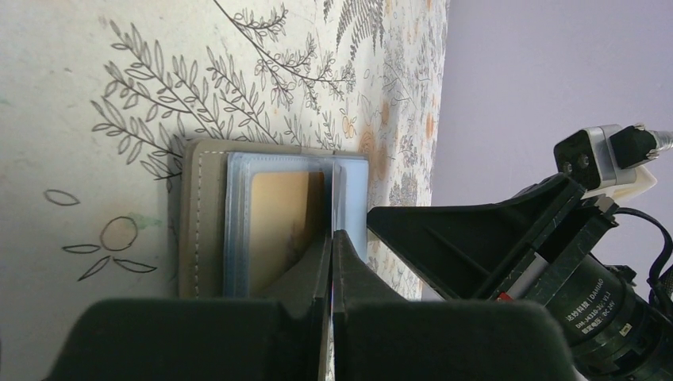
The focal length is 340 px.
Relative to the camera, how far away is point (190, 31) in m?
0.090

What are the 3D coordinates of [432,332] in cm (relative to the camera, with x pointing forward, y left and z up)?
(3.2, -0.9, -1.3)

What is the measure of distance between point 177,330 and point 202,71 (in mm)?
82

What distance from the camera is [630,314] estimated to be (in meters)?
0.181

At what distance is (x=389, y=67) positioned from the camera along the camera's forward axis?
0.892 ft

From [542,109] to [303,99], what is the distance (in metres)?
0.579

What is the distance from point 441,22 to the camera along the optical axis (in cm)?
53.9

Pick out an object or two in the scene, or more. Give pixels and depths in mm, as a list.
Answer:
- gold card (278, 209): 117 mm

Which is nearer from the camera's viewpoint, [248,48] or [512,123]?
[248,48]

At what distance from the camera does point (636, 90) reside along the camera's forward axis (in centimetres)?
53.7

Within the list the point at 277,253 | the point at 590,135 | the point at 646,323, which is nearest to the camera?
the point at 277,253

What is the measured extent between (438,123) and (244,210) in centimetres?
59.9

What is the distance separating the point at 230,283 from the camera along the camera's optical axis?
0.318ft

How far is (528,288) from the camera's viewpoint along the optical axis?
0.179 m

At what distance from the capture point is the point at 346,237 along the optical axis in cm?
13.2

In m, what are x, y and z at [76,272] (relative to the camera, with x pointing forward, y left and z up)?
(0.068, 0.053, -0.016)

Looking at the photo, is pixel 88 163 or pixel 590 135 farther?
pixel 590 135

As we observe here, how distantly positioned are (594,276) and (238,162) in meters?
0.200
